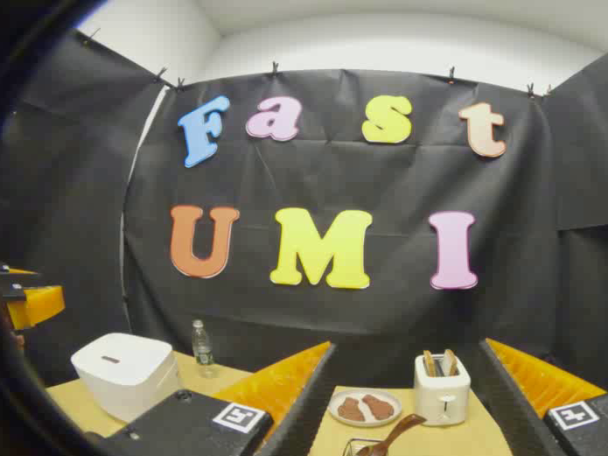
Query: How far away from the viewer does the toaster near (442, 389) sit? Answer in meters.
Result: 0.465 meters
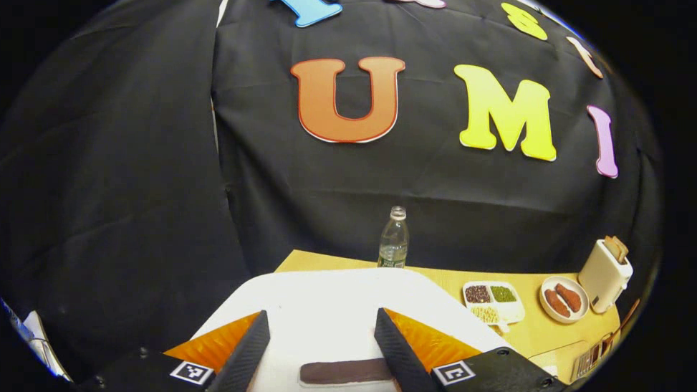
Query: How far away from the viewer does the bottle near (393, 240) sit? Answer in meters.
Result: 0.459 meters
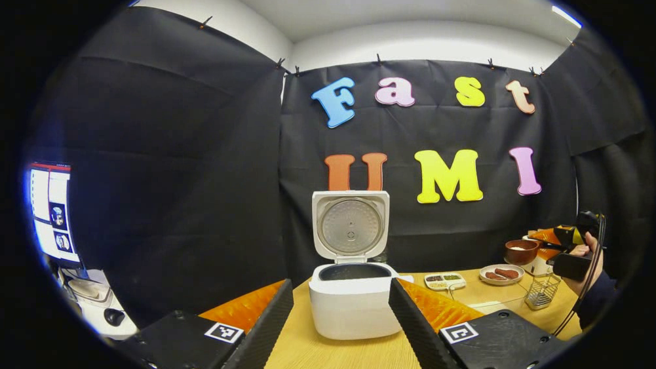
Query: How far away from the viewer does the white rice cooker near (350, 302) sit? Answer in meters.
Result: 0.332 meters
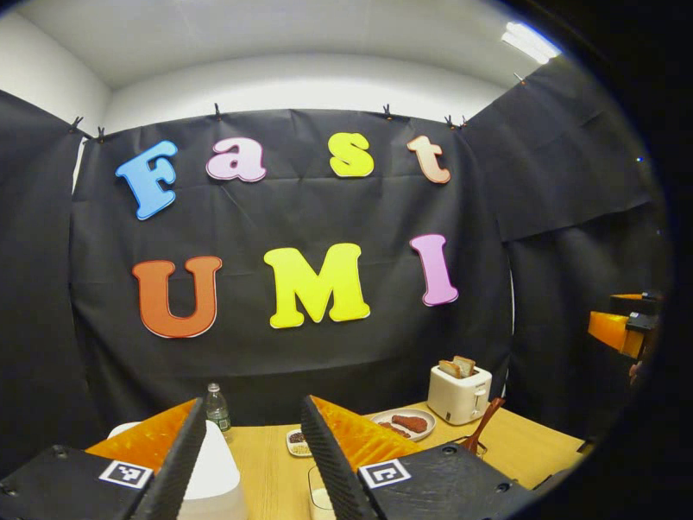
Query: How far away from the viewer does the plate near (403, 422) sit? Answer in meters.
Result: 0.656 meters
